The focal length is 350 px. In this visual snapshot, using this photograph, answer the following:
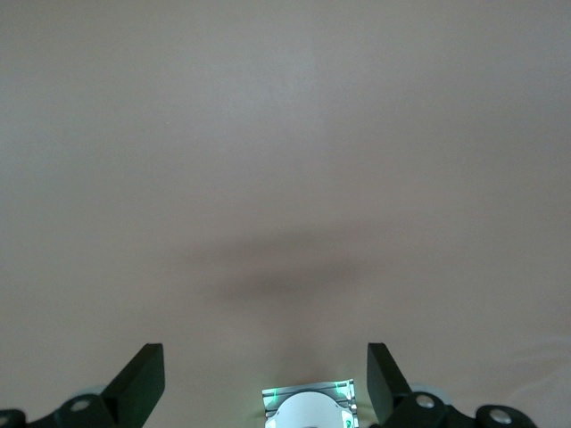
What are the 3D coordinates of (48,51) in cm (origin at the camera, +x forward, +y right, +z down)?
(57.6, -40.2, -28.0)

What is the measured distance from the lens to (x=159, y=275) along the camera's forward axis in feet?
2.174

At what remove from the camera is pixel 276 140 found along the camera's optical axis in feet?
2.013

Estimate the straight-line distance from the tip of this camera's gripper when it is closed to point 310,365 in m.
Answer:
0.598

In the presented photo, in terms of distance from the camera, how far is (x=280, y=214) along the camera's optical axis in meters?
0.642

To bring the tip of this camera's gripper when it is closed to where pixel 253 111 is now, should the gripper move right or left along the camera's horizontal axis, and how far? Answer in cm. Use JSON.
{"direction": "left", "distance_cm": 5.0}

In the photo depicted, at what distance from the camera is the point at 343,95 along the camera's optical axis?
1.968 ft

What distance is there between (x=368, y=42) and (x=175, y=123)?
14.20 inches

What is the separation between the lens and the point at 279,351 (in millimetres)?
701

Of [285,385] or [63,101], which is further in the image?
[285,385]

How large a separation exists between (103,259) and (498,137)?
76.5 cm

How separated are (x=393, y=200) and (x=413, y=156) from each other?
0.283 feet

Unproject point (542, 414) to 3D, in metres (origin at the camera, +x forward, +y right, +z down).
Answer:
(0.743, 0.548, 0.425)

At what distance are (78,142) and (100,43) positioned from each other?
17.2cm

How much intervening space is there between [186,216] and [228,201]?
0.274 ft

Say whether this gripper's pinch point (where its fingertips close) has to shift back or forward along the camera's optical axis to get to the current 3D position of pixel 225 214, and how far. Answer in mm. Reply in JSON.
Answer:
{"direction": "forward", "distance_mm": 475}

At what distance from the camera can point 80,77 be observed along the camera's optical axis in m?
0.585

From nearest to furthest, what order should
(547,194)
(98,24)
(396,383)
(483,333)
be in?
(396,383)
(98,24)
(547,194)
(483,333)

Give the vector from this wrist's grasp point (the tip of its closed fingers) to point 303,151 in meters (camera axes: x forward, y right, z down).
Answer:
(0.454, 0.038, -0.182)

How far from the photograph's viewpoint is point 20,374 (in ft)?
2.297

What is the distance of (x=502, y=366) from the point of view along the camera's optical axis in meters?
0.718

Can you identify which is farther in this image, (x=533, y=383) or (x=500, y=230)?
(x=533, y=383)

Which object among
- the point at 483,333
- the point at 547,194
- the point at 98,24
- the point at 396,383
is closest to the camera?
the point at 396,383

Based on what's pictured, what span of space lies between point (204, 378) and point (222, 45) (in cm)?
63.9

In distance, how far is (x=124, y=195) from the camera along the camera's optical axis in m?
0.629

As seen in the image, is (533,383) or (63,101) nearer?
(63,101)

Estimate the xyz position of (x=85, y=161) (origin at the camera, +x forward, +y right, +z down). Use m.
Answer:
(0.615, -0.364, -0.101)
